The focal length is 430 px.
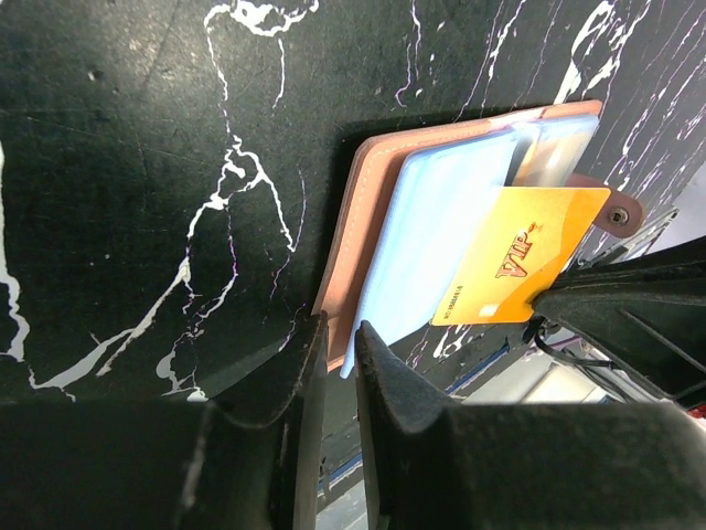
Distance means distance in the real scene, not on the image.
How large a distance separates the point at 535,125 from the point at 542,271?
7.3cm

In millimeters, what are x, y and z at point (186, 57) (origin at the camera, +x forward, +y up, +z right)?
(74, 36, -27)

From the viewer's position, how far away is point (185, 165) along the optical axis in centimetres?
8.6

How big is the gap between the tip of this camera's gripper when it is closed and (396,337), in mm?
47

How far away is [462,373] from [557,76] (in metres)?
0.265

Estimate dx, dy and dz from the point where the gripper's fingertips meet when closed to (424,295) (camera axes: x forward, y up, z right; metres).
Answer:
(0.030, 0.008, 0.035)

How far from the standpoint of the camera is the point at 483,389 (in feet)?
1.562

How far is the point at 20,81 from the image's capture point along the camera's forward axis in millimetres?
62

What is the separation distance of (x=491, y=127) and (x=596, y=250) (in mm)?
349

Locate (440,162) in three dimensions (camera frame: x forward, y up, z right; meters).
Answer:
(0.124, 0.030, 0.028)

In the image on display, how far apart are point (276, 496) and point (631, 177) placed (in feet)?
1.259

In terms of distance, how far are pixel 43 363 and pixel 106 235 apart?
0.034 m

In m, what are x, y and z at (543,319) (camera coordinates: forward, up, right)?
(0.449, -0.054, 0.207)

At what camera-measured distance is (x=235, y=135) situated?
9.0cm

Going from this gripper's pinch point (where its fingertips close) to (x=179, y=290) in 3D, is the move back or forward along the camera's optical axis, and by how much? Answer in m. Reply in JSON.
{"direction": "back", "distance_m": 0.044}

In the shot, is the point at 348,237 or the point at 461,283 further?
the point at 461,283

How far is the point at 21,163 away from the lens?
0.222ft

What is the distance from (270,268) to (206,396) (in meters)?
0.051

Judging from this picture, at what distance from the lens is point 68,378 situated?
99 mm

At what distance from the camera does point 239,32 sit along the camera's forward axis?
7.8 cm

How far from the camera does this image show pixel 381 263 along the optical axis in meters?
0.136

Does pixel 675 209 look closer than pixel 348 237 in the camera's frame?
No

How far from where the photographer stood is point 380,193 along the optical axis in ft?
0.396

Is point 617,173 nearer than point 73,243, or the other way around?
point 73,243

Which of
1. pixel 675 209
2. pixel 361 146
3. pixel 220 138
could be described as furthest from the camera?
pixel 675 209

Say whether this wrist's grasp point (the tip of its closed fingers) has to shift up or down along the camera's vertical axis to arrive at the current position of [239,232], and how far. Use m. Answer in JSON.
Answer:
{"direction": "up", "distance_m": 0.028}

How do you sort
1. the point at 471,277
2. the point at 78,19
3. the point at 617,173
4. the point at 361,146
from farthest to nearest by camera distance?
1. the point at 617,173
2. the point at 471,277
3. the point at 361,146
4. the point at 78,19
